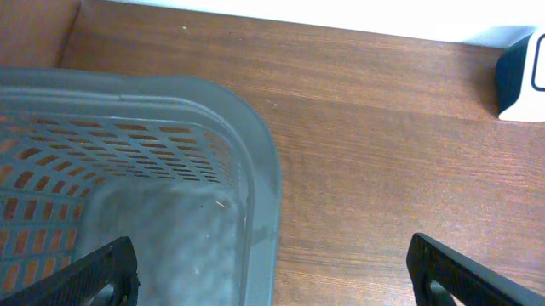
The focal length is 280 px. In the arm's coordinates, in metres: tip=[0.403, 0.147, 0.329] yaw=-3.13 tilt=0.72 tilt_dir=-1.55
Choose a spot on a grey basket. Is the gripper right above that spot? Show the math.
Grey basket: at (247, 170)
Where the gripper would land: (271, 242)
Offset right in the picture ≈ -0.016 m
Offset up in the picture ≈ 0.042 m
Picture right, in the arm's axes = (cos(yaw), sin(yaw)) = (cos(-3.13), sin(-3.13)) = (-1.000, -0.012)
Picture up, in the arm's axes = (-sin(yaw), cos(yaw)) = (0.012, -1.000)
Move = offset right · picture right + offset up · picture up = -0.016 · (-1.000, -0.012) + 0.042 · (0.012, -1.000) = (0.017, -0.042) m
Target = tip + move = (0.403, 0.147) + (0.017, -0.042) = (0.420, 0.105) m
Length of the move = √(0.017² + (-0.042)²) = 0.045 m
Lined up (within 0.02 m)? 0.045 ≥ 0.02, so no
